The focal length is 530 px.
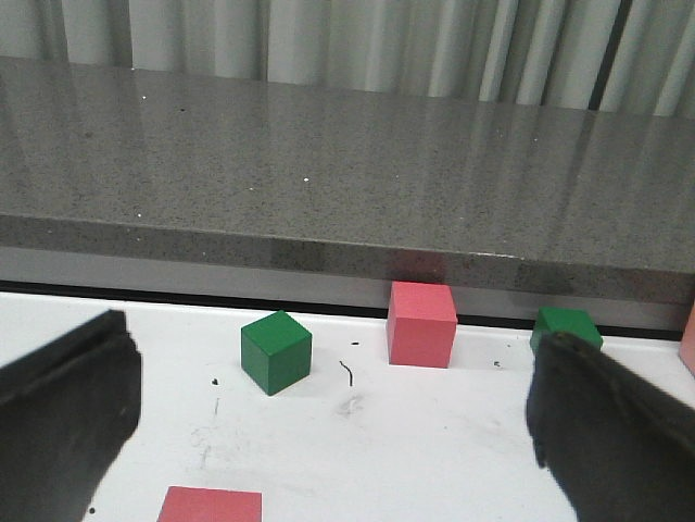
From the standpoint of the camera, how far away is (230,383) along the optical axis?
490mm

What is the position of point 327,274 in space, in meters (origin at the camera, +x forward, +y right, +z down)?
(0.567, -0.022, 0.040)

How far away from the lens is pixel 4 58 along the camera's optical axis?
3.469 ft

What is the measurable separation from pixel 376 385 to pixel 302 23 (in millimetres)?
765

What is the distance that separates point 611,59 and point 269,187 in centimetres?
82.2

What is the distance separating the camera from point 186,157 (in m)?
0.704

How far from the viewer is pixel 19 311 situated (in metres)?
0.552

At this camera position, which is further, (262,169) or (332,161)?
(332,161)

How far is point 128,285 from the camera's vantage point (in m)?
0.584

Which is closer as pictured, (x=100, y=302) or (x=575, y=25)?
(x=100, y=302)

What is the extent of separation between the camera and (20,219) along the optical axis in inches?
21.25

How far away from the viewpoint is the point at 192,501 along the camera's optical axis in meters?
0.326

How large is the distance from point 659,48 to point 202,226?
100.2cm

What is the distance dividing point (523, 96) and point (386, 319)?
718 millimetres

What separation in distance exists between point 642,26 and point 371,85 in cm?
53.1

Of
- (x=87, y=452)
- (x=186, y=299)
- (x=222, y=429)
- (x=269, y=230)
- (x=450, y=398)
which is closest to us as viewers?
(x=87, y=452)

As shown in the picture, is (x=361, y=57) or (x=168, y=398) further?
(x=361, y=57)

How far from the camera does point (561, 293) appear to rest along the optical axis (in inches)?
22.51

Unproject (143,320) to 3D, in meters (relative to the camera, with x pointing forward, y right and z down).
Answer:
(0.556, -0.212, 0.086)

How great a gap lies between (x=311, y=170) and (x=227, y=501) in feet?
1.487

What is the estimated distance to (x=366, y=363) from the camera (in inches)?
20.77

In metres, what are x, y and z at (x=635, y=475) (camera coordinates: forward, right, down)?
(0.072, 0.039, 0.032)

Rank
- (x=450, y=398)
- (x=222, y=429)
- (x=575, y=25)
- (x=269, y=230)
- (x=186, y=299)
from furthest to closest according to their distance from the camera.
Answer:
(x=575, y=25) > (x=186, y=299) > (x=269, y=230) > (x=450, y=398) > (x=222, y=429)
